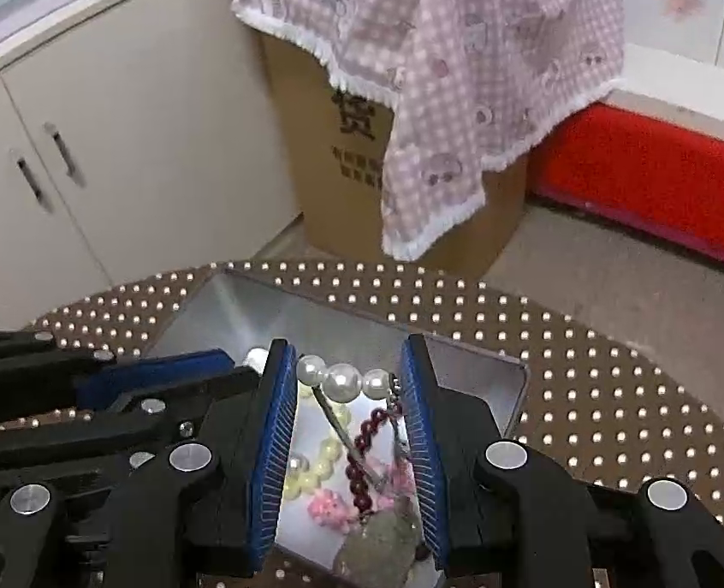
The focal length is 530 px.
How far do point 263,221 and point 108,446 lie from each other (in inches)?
45.32

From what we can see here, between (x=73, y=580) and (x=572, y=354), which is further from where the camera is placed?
(x=572, y=354)

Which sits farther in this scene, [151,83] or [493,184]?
[493,184]

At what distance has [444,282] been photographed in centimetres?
30.1

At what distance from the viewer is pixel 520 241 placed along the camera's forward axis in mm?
1298

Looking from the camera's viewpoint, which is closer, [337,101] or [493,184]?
[337,101]

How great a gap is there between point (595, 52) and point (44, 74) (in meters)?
1.07

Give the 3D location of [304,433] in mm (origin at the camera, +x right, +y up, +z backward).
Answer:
(-27, -67, -247)

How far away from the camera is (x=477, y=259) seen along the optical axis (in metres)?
1.20

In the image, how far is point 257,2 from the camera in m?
0.82

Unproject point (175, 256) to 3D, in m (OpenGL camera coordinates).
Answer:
(-0.386, 0.073, -1.047)

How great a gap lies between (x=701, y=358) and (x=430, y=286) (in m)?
1.01

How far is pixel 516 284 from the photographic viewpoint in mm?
1220

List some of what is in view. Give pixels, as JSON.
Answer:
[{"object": "thin chain", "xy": [326, 406]}]

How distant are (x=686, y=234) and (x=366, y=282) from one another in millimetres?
1104

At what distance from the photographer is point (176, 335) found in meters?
0.22

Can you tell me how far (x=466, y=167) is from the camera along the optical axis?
0.79 meters

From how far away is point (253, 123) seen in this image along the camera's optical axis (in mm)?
1062
